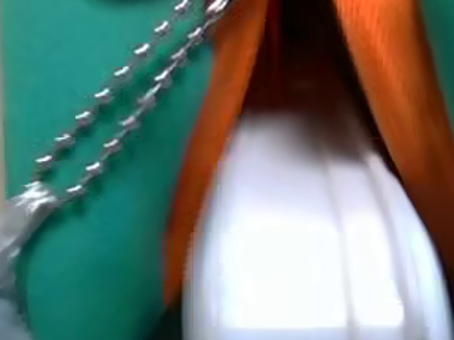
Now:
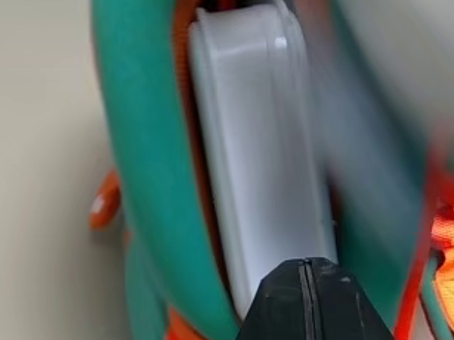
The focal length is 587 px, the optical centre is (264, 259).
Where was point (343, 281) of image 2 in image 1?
on the gripper
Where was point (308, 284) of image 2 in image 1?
on the gripper
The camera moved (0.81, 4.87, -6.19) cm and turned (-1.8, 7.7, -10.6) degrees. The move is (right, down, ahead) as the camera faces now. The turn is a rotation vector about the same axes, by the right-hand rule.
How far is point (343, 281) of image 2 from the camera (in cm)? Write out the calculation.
Match in image 1: it moves with the camera, so can't triangulate
Depth ≈ 10.7 cm
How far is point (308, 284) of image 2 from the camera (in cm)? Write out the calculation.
Match in image 1: it moves with the camera, so can't triangulate
Depth ≈ 10.7 cm
